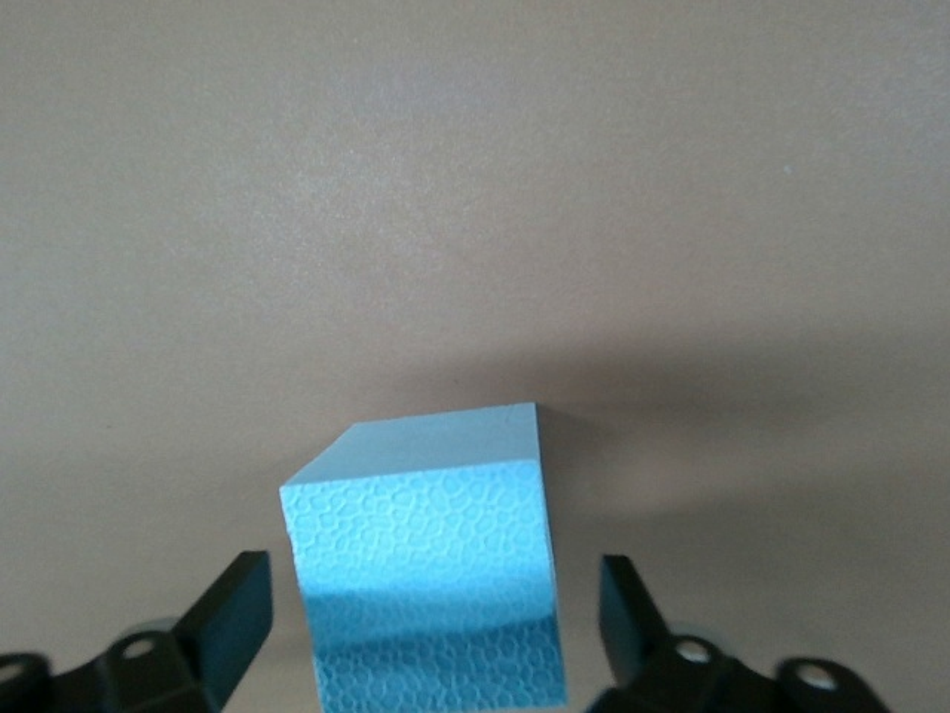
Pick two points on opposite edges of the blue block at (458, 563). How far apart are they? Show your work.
Real span ≈ 5.7 cm
Endpoints: (299, 581), (551, 553)
Span in pixels = √((551 − 299)² + (581 − 553)²) = 254 px
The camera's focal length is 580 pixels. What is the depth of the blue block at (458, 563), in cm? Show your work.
Depth = focal length × real span / span in pixels = 580 × 5.7 / 254 = 13.0 cm
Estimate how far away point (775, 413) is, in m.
0.181
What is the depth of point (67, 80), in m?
0.185
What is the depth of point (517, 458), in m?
0.125
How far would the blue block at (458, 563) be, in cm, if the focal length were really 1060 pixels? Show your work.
Depth = focal length × real span / span in pixels = 1060 × 5.7 / 254 = 23.8 cm
